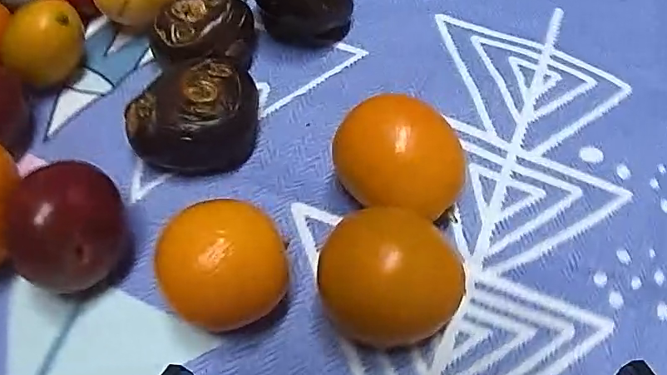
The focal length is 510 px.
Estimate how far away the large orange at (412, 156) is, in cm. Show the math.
Actual span ≈ 3.8 cm
Opposite edges: (333, 138), (465, 168)
Span in the image = √((465 - 333)² + (168 - 138)²) = 135 px
Distance from the camera = focal length × actual span / span in the image = 510 × 3.8 / 135 = 14.4 cm
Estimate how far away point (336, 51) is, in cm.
18.8
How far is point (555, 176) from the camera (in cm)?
17.2
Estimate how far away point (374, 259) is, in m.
0.121
